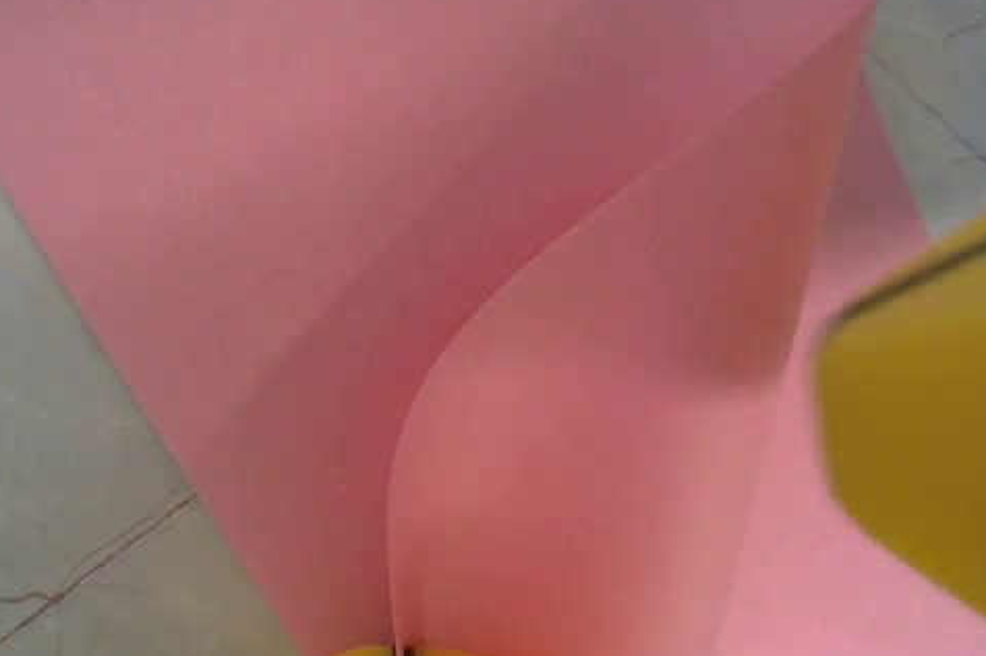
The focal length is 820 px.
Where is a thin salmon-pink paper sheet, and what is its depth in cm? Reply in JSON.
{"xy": [423, 189], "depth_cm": 9.0}
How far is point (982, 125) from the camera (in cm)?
10.4
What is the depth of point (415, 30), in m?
0.088
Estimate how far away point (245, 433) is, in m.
0.089
